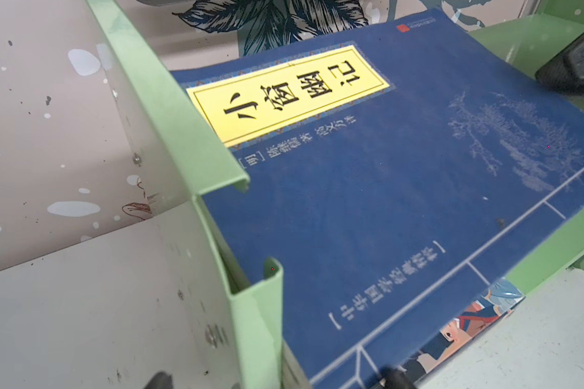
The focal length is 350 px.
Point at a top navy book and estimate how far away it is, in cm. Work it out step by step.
Position in the image: (417, 183)
Opposite edges: (286, 46), (487, 287)
Apparent size = sqrt((487 - 286)**2 + (287 - 46)**2) = 314 px
Actual size ~ 13.2 cm
Depth = focal length * actual size / apparent size = 350 * 13.2 / 314 = 14.7 cm
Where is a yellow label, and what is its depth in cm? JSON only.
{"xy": [252, 103], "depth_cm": 15.0}
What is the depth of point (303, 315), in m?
0.100
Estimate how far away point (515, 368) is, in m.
0.397
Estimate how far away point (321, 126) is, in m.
0.147
